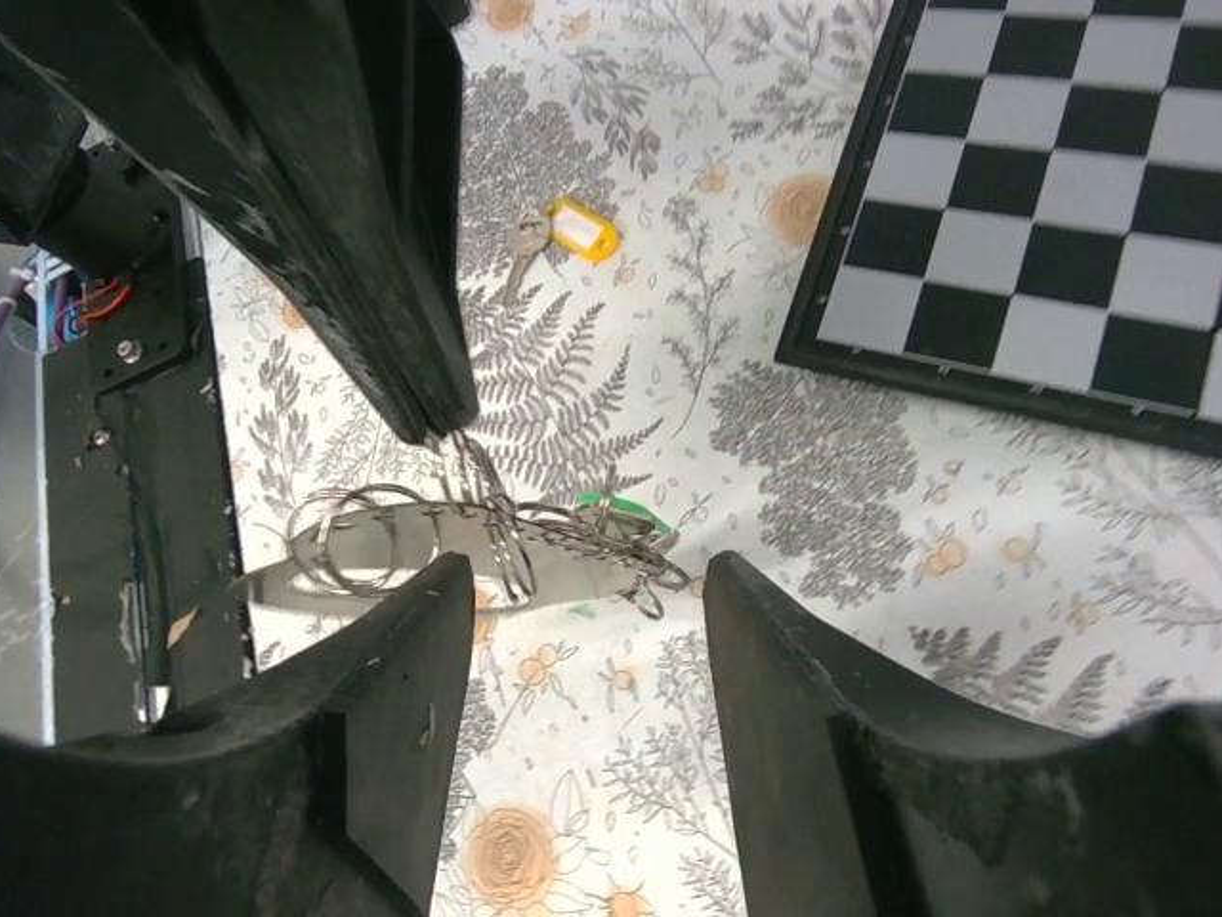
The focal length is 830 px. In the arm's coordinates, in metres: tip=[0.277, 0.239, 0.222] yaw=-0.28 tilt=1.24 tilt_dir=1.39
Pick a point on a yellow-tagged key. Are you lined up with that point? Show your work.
Yellow-tagged key: pixel (581, 230)
Spot straight below the gripper: (739, 682)
Gap right in the picture ~ -0.065 m
Gap up in the picture ~ 0.230 m
Picture right, in the arm's axes = (cos(yaw), sin(yaw)) = (cos(-0.28), sin(-0.28)) = (0.961, -0.276)
Picture up, in the arm's axes = (-sin(yaw), cos(yaw)) = (0.276, 0.961)
Move = gap right * picture right + gap up * picture up = -0.065 * (0.961, -0.276) + 0.230 * (0.276, 0.961) = (0.001, 0.239) m
Goal = tip + move = (0.277, 0.239) + (0.001, 0.239) = (0.278, 0.478) m
Length of the move = sqrt(0.001**2 + 0.239**2) = 0.239 m
Lined up (within 0.02 m)? 0.239 >= 0.02, so no
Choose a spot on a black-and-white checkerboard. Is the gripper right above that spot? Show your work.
Black-and-white checkerboard: pixel (1104, 256)
Spot straight below the gripper: (739, 682)
Gap right in the picture ~ 0.162 m
Gap up in the picture ~ 0.159 m
Picture right, in the arm's axes = (cos(yaw), sin(yaw)) = (cos(-0.28), sin(-0.28)) = (0.961, -0.276)
Picture up, in the arm's axes = (-sin(yaw), cos(yaw)) = (0.276, 0.961)
Move = gap right * picture right + gap up * picture up = 0.162 * (0.961, -0.276) + 0.159 * (0.276, 0.961) = (0.200, 0.108) m
Goal = tip + move = (0.277, 0.239) + (0.200, 0.108) = (0.477, 0.347) m
Length of the move = sqrt(0.200**2 + 0.108**2) = 0.227 m
Lined up (within 0.02 m)? 0.227 >= 0.02, so no
